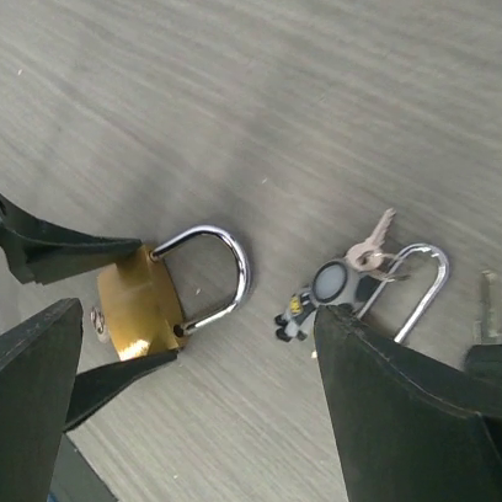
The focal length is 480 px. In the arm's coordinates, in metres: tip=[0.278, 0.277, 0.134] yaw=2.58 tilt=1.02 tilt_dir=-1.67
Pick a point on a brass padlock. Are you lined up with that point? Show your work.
Brass padlock: at (142, 313)
Spot straight below the gripper: (317, 295)
Offset right in the picture: about -0.113 m
Offset up in the picture: about -0.016 m
Picture right, in the arm's axes = (cos(yaw), sin(yaw)) = (cos(2.58), sin(2.58)) = (-0.846, 0.533)
Picture up, in the arm's axes = (-sin(yaw), cos(yaw)) = (-0.533, -0.846)
Move = offset right * picture right + offset up * picture up = -0.113 * (-0.846, 0.533) + (-0.016) * (-0.533, -0.846) = (0.104, -0.047) m
New position = tip + move = (0.278, 0.277) + (0.104, -0.047) = (0.382, 0.230) m
Length of the move = sqrt(0.104^2 + (-0.047)^2) = 0.114 m
Lined up (within 0.02 m)? 0.114 >= 0.02, so no
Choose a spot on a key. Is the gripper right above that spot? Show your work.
Key: at (491, 362)
Spot straight below the gripper: (317, 295)
Offset right in the picture: about 0.071 m
Offset up in the picture: about -0.025 m
Picture right, in the arm's axes = (cos(yaw), sin(yaw)) = (cos(2.58), sin(2.58)) = (-0.846, 0.533)
Picture up, in the arm's axes = (-sin(yaw), cos(yaw)) = (-0.533, -0.846)
Move = offset right * picture right + offset up * picture up = 0.071 * (-0.846, 0.533) + (-0.025) * (-0.533, -0.846) = (-0.047, 0.059) m
New position = tip + move = (0.278, 0.277) + (-0.047, 0.059) = (0.231, 0.336) m
Length of the move = sqrt((-0.047)^2 + 0.059^2) = 0.075 m
Lined up (within 0.02 m)? 0.075 >= 0.02, so no
